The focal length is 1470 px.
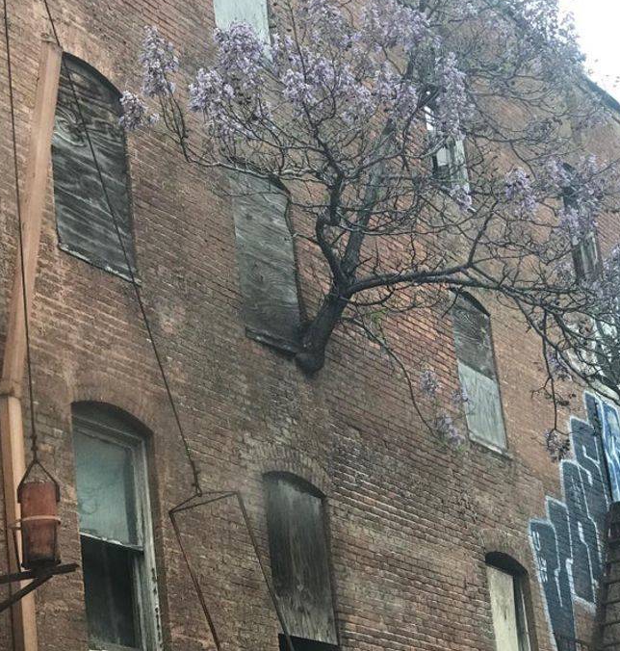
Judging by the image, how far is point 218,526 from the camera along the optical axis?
489 inches

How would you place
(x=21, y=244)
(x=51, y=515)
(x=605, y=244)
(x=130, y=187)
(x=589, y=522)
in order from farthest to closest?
(x=605, y=244) → (x=589, y=522) → (x=130, y=187) → (x=21, y=244) → (x=51, y=515)

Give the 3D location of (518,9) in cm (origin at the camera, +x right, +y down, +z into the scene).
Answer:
(230, -349, 1619)

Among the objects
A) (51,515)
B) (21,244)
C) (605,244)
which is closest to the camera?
(51,515)

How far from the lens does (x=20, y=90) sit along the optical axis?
12.3 m

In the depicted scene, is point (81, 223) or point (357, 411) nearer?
point (81, 223)

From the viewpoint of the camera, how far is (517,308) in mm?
18779

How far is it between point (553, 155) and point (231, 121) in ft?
14.3

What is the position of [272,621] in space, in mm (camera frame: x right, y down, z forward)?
(-319, 2546, 12692)

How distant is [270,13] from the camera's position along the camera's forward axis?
16080 mm

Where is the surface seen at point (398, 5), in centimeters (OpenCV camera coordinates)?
(91, -329, 1510)

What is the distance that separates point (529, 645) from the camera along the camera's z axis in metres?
16.7

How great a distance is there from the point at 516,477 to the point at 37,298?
25.6 feet

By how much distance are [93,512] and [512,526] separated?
22.2 ft

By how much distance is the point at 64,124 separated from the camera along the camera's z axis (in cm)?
1276

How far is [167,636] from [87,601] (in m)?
0.75

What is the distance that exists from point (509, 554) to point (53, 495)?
28.7ft

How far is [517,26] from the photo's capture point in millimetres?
16406

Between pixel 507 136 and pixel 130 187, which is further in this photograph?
pixel 507 136

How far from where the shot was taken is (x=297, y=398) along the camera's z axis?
14.0 meters

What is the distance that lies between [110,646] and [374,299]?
19.3ft

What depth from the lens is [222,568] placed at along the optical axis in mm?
12275

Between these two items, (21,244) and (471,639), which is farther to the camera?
(471,639)
